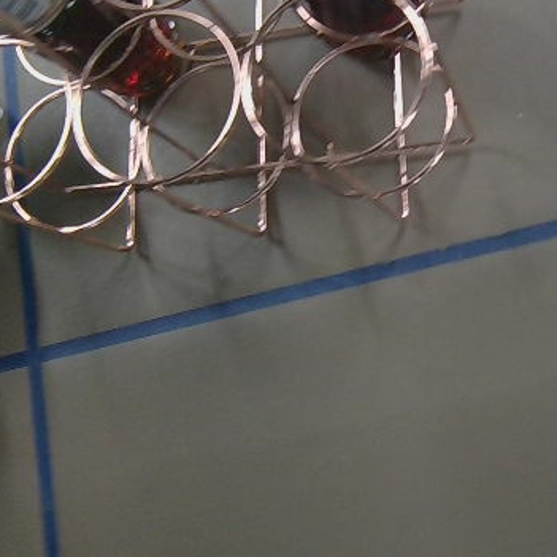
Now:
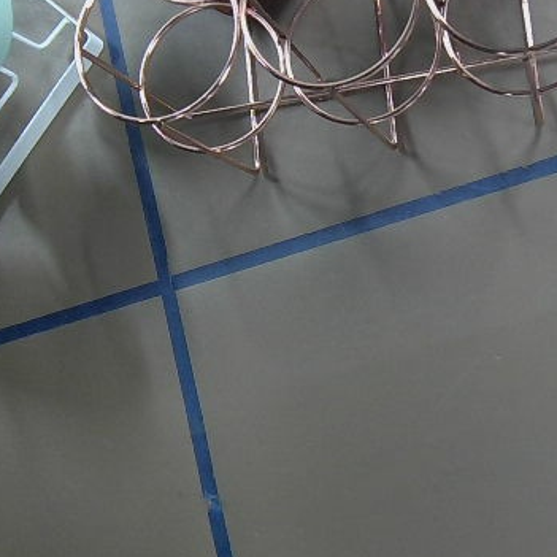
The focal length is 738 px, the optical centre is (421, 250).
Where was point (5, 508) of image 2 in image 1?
out of view
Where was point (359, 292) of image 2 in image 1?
[215, 379]
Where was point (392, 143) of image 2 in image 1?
[254, 231]
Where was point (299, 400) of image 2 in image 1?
[147, 486]
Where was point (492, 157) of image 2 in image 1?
[355, 251]
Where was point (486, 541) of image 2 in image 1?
out of view
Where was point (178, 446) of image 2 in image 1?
[27, 523]
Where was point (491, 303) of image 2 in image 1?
[341, 401]
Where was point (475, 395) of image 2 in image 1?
[317, 495]
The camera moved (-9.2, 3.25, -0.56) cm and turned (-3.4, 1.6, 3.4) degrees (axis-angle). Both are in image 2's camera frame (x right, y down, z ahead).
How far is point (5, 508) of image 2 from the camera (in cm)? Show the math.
Match in image 1: out of view, so can't triangulate
Depth ≈ 46.9 cm
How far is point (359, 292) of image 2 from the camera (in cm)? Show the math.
Match in image 1: (215, 379)
Lens distortion: small
Corrected for the turn = (215, 379) rotated by (3.4, -1.6, -3.4) degrees = (201, 348)
Disparity in x = 201 − 359 = -158 px
Pixels from centre = 201 − 421 = -220 px
Depth = (focal length × move right − pixels from centre × move ahead) ÷ disparity = (738 × (-9.2) − (-220) × (-0.56)) ÷ (-158) = (-6789.6 − 123.2) ÷ (-158) = -6912.8 ÷ (-158) = 43.8 cm
